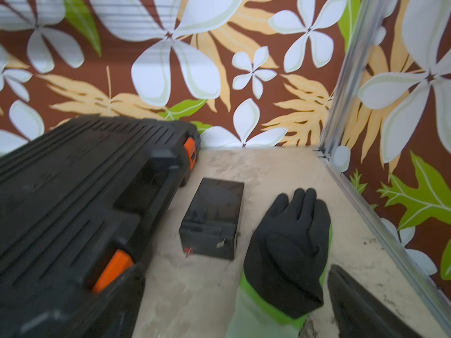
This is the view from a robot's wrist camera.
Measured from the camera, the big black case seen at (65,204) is 21.7 cm away.
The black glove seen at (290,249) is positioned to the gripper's right.
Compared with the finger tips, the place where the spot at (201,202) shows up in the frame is higher.
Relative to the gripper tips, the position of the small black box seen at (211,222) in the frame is higher.
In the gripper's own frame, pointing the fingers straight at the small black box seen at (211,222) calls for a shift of 2.6 cm left and 7.4 cm down.
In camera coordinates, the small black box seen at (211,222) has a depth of 23.7 cm.
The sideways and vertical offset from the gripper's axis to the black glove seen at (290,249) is 7.2 cm right and 10.3 cm down.
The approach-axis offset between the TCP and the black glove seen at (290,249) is 10.9 cm.
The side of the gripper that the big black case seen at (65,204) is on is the left.
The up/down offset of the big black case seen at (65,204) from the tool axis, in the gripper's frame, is 4.4 cm down.
